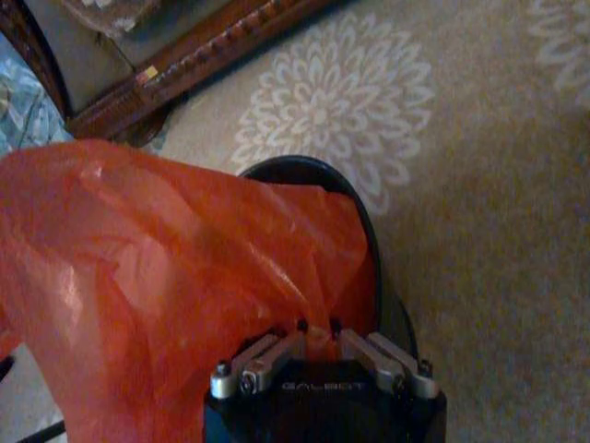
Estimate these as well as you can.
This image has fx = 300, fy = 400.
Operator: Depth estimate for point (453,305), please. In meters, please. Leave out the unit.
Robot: 0.430
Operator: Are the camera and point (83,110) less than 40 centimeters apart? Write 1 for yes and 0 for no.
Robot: 0
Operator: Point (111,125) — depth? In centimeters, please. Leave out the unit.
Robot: 80.9
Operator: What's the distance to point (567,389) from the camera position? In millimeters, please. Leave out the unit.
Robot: 352
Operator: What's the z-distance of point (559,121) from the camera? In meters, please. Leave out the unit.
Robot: 0.446
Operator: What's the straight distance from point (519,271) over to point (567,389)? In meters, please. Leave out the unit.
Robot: 0.113
